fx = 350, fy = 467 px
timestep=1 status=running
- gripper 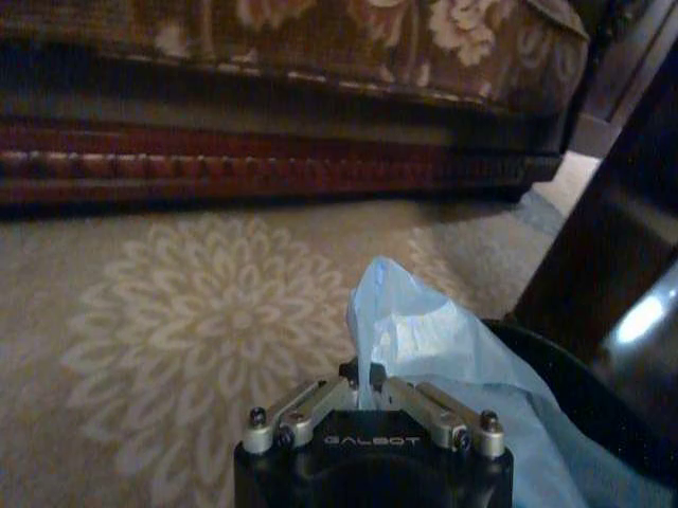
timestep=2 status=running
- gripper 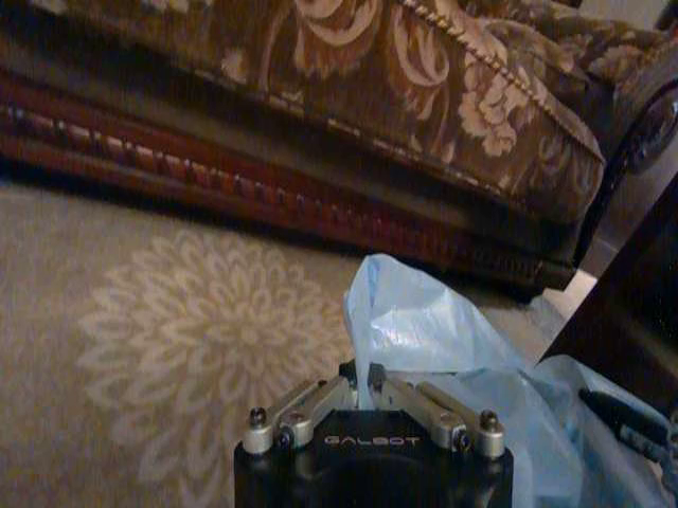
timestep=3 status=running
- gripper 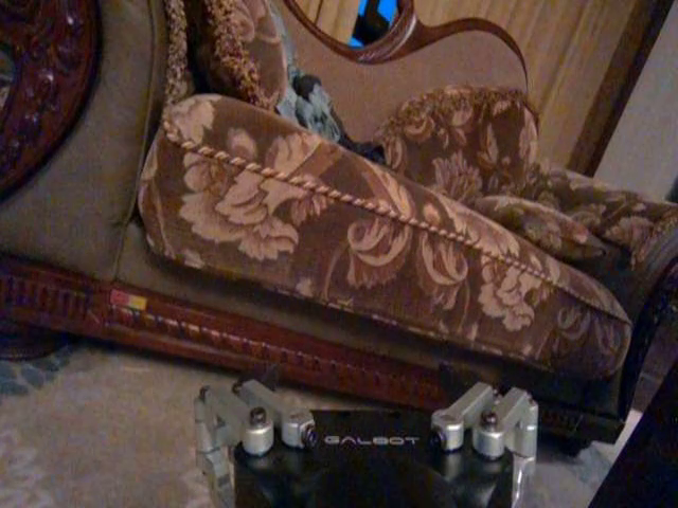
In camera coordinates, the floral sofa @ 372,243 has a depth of 65.2 cm.
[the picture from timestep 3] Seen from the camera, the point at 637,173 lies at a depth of 261.8 cm.
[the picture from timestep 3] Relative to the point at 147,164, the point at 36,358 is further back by 10.4 cm.
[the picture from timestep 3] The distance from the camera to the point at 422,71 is 159.5 cm.
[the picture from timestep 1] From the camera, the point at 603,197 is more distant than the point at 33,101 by 11.6 cm.
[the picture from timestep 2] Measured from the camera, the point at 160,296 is 53.0 cm away.
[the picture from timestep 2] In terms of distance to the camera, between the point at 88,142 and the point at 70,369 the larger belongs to the point at 88,142.
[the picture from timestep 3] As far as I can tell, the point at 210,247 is 55.8 cm from the camera.
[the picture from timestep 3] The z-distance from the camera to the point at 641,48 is 257.9 cm.
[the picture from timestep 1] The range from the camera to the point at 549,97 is 85.7 cm.
